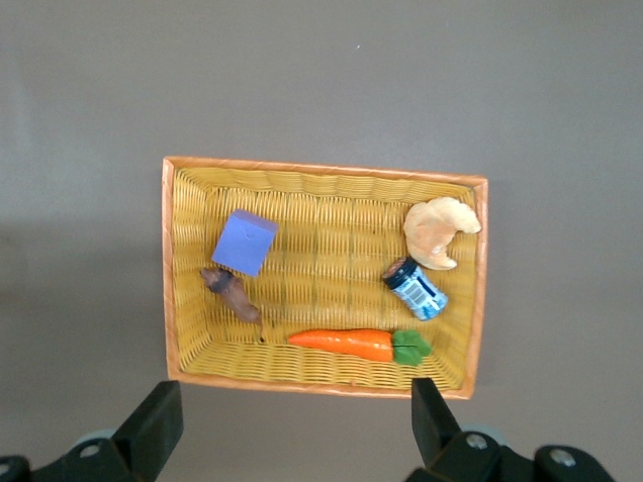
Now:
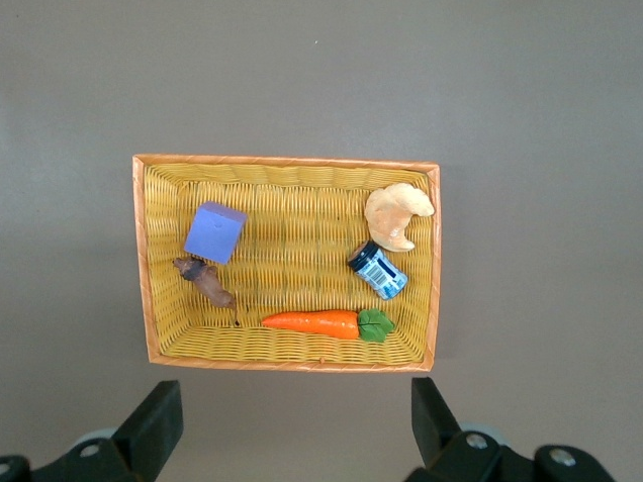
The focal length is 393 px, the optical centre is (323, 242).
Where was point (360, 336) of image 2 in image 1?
[394, 359]
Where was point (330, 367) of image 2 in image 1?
[361, 391]
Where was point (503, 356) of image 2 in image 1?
[544, 385]
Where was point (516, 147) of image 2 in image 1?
[564, 163]
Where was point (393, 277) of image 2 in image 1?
[433, 296]
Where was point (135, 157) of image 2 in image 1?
[166, 159]
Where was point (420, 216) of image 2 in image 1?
[464, 233]
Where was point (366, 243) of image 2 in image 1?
[404, 259]
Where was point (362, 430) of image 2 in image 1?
[389, 460]
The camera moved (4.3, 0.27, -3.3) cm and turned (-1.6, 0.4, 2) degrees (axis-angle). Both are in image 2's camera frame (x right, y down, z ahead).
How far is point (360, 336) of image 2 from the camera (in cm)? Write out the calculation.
Match in image 1: (394, 359)
Lens distortion: small
Without the rotation = (394, 359) rotated by (1.6, -0.4, -2) degrees = (394, 345)
Disparity in x = 394 - 360 = 34 px
Pixels from centre = 394 - 323 = 71 px
Depth = (focal length * move right - pixels from centre * move ahead) / disparity = (393 * 4.3 - 71 * (-3.3)) / 34 = (1689.9 - (-234.3)) / 34 = 1924.2 / 34 = 56.6 cm
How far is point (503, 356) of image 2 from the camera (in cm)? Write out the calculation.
Match in image 1: (544, 385)
Lens distortion: small
Without the rotation = (544, 385) rotated by (1.6, -0.4, -2) degrees = (543, 365)
Disparity in x = 543 - 503 = 40 px
Pixels from centre = 543 - 323 = 220 px
Depth = (focal length * move right - pixels from centre * move ahead) / disparity = (393 * 4.3 - 220 * (-3.3)) / 40 = (1689.9 - (-726)) / 40 = 2415.9 / 40 = 60.4 cm
